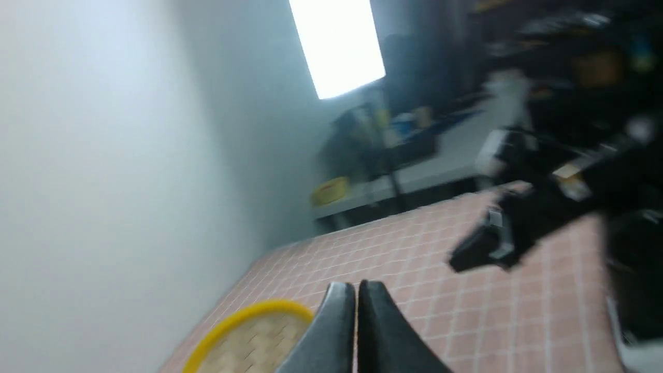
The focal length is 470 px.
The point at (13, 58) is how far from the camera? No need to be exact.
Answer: 26 inches
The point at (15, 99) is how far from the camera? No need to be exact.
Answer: 25 inches
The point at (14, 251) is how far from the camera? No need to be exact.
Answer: 24 inches
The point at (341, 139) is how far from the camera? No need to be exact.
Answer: 55 inches
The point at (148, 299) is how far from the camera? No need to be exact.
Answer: 32 inches
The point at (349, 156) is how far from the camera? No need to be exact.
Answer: 56 inches
